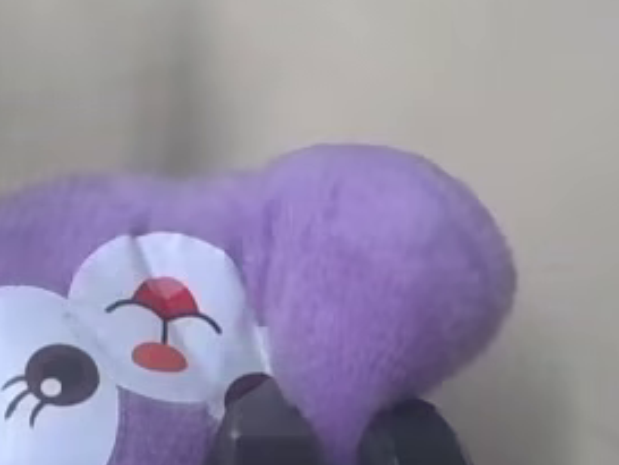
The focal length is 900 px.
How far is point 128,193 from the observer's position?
11.5 cm

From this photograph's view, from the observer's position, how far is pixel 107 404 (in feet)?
0.32

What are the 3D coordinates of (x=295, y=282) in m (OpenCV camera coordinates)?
(-0.002, 0.006, 0.098)

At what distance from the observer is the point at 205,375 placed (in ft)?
0.33

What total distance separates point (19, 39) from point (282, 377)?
13.6 cm

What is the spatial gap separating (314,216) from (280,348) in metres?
0.01

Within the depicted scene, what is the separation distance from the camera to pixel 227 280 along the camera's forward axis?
0.11 meters

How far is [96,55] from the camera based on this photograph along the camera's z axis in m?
0.19

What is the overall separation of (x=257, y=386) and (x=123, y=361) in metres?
0.02

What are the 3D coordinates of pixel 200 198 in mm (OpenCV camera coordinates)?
(-14, -4, 113)

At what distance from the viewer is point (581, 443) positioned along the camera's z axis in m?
0.13

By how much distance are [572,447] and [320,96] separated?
8.2 centimetres

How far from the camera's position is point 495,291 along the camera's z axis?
0.09 meters

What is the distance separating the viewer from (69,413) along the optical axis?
0.10 meters

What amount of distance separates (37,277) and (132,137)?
7.9 cm

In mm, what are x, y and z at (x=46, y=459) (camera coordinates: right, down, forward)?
(-29, 25, 94)

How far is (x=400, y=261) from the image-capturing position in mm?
91
